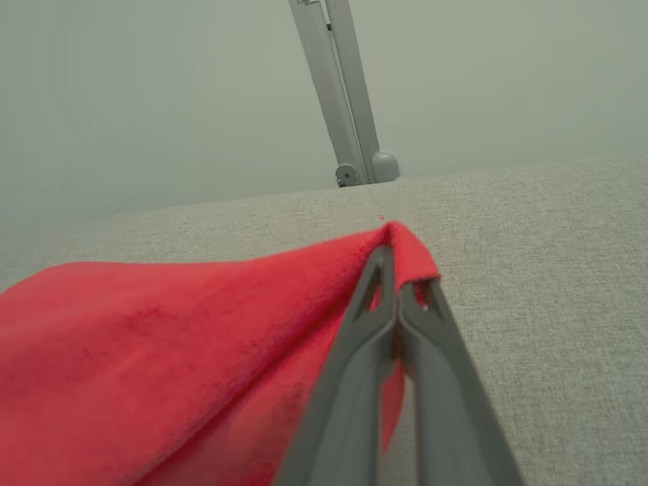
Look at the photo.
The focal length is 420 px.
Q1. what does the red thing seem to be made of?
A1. soft, fuzzy fabric

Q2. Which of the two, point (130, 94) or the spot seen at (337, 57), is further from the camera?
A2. point (130, 94)

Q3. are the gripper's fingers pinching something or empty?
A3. they're pinched shut on a bit of the red cloth.

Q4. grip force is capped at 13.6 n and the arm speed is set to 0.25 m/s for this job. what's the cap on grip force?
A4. 13.6 n

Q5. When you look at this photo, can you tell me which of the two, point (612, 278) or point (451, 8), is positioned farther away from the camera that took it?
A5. point (451, 8)

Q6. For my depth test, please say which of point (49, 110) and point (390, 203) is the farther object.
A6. point (49, 110)

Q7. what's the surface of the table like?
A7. fine grey speckles

